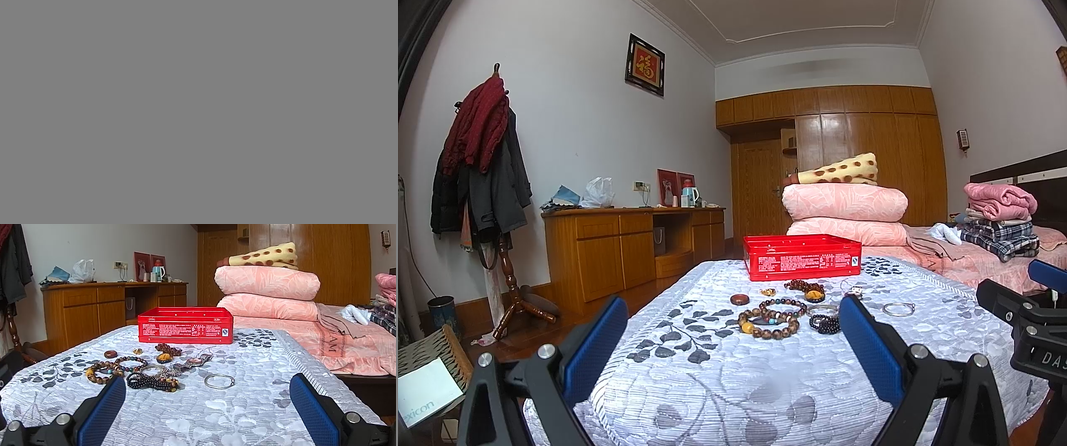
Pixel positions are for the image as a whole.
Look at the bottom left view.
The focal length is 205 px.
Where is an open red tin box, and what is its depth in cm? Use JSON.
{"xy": [185, 325], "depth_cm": 50.0}
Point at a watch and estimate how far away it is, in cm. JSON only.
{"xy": [194, 363], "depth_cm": 36.8}
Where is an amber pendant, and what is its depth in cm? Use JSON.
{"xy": [164, 357], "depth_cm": 39.0}
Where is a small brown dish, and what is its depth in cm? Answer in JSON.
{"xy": [110, 354], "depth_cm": 38.7}
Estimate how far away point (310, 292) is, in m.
1.06
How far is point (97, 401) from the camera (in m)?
0.08
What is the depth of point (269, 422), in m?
0.20
